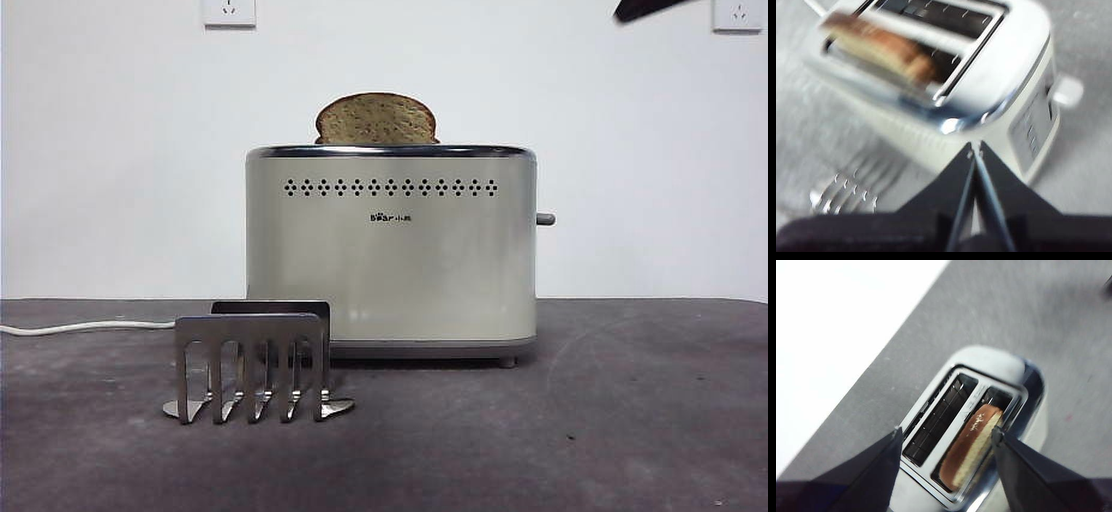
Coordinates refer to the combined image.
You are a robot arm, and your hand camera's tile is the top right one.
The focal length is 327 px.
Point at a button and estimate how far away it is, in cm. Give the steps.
Pixel: (1065, 90)
Opposite edges: (1062, 107), (1073, 77)
Size in the image = √((1073 − 1062)² + (107 − 77)²) = 32 px
True size ≈ 2.9 cm
Distance = focal length × true size ÷ size in the image = 327 × 2.9 ÷ 32 = 29.6 cm
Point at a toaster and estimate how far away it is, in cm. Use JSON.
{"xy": [955, 69], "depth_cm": 26.9}
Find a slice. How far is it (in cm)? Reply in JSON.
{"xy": [884, 51], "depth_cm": 26.9}
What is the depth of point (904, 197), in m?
0.411
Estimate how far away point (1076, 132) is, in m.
0.408
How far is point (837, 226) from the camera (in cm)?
5.5
